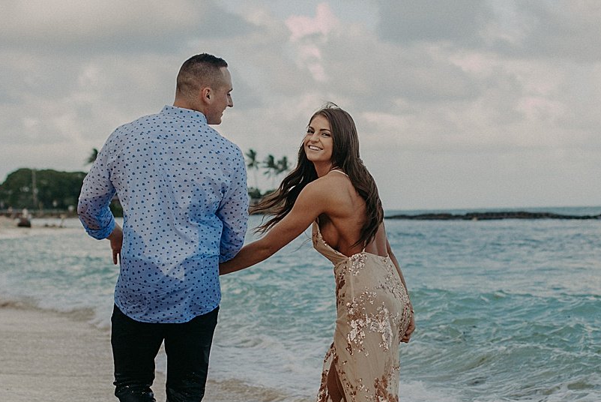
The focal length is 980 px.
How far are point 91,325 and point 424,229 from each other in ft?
211

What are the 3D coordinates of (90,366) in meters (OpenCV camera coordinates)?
(-1.84, 1.45, 8.80)

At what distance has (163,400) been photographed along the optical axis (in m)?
8.01

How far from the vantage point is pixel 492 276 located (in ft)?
67.7

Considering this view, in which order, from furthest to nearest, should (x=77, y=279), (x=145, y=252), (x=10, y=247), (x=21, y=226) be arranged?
(x=21, y=226)
(x=10, y=247)
(x=77, y=279)
(x=145, y=252)

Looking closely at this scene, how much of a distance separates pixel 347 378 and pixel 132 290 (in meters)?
0.98

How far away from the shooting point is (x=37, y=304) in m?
14.9

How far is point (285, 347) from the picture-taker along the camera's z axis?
10.6 metres

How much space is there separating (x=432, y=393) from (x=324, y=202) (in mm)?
4209

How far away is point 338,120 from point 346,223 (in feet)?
1.43

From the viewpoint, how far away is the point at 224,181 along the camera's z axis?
3.90 m

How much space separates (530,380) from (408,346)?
2.18 metres

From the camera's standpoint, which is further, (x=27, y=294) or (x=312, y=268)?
(x=312, y=268)

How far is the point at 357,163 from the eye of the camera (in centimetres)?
409

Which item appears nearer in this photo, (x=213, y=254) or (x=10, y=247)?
(x=213, y=254)

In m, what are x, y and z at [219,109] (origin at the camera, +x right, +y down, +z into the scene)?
(-0.34, -0.38, 4.10)

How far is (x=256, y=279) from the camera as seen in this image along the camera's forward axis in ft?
65.3

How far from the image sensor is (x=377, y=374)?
13.5 ft

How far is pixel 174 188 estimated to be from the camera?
3852mm

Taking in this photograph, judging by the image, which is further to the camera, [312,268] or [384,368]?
[312,268]

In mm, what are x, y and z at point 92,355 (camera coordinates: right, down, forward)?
(-1981, 1467, 9551)

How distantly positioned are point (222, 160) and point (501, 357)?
5.97m

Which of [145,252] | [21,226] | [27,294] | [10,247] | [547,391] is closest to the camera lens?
[145,252]
